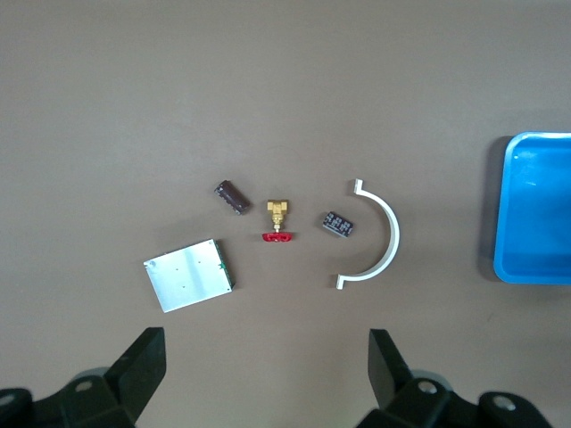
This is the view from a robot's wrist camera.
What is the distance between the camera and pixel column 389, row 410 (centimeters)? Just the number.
9.1
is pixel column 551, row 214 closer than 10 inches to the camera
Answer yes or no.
No.
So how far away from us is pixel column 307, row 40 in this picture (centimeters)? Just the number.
58.8
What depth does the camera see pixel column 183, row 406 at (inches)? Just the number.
26.5
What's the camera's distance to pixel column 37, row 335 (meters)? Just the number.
0.656
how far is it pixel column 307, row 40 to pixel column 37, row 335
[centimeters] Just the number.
74.1
